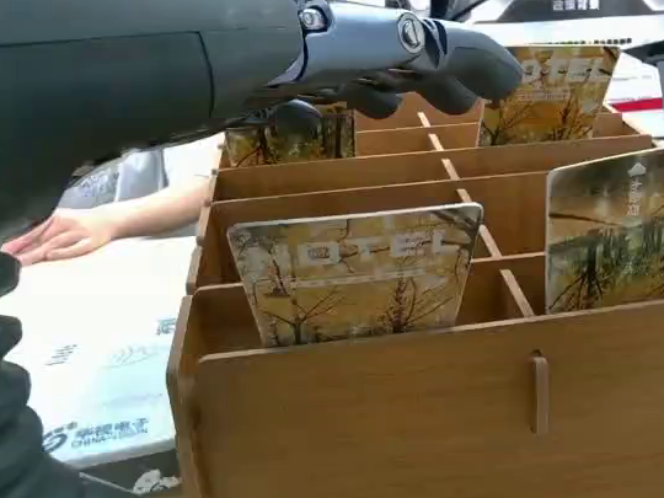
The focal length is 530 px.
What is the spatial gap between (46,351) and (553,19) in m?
5.006

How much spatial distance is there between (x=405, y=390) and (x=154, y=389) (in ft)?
0.387

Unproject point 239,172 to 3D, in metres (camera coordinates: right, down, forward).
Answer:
(-0.037, -0.031, 0.220)

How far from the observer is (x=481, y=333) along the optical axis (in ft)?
0.460

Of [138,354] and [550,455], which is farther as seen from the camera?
[138,354]

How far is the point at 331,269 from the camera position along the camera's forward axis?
0.120 metres

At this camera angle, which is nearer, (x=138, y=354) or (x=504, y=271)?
(x=504, y=271)

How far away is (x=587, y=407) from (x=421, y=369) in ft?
0.166

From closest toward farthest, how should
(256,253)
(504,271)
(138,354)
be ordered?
1. (256,253)
2. (504,271)
3. (138,354)

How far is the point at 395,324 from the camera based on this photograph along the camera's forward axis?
0.141m

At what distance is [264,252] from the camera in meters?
0.114

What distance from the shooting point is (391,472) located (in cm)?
14.9

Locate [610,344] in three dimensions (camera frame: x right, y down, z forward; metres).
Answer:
(0.079, 0.027, 0.141)

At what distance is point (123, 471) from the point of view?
7.35 inches

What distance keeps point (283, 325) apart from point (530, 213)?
118mm

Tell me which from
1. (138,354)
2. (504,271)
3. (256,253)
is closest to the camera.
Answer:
(256,253)

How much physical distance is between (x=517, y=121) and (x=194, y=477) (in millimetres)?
178

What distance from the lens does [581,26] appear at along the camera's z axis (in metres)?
4.334

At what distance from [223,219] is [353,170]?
57 mm

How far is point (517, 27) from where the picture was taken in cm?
438.4

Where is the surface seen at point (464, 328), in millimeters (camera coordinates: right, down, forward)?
(36, 22, 140)

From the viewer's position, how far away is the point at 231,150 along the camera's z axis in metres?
0.222

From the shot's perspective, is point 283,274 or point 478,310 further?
point 478,310
